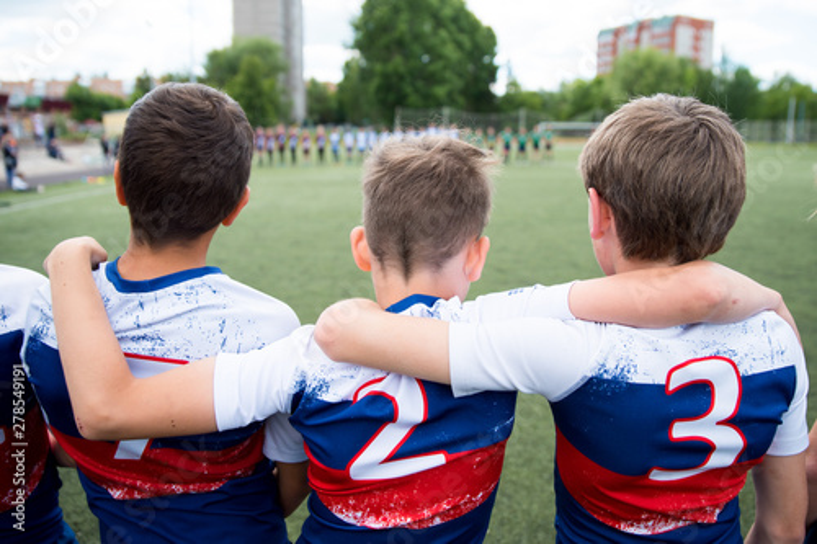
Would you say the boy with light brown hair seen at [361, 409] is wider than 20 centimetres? Yes.
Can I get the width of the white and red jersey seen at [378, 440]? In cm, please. Roughly 35.7 centimetres.
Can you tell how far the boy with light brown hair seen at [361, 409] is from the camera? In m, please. Roughly 0.931 metres.
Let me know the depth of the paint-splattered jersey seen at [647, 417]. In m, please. Roughly 0.935 metres.
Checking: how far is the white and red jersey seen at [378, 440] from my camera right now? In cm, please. Roughly 93.8 centimetres.
